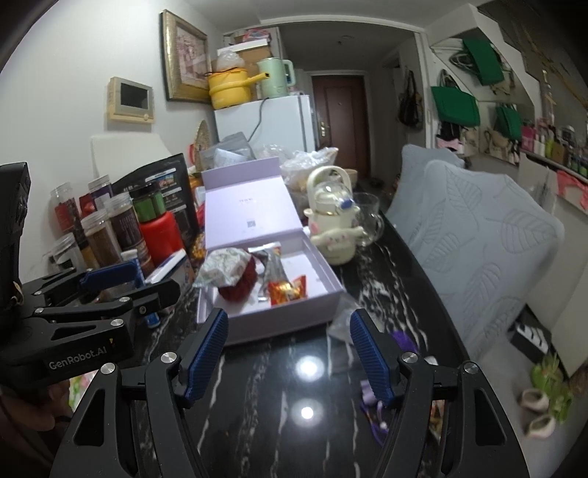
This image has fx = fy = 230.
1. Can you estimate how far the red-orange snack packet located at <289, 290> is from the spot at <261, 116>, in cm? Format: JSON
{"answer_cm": 100.5}
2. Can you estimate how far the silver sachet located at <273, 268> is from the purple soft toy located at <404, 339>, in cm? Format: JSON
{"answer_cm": 25.4}
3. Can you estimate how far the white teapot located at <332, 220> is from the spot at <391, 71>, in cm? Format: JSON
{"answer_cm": 320.4}
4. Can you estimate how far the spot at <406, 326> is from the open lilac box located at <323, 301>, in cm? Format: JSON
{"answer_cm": 14.2}
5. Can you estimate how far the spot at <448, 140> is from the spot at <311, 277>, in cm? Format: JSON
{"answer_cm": 187.7}
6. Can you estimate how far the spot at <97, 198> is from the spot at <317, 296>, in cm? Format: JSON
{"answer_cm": 49.2}
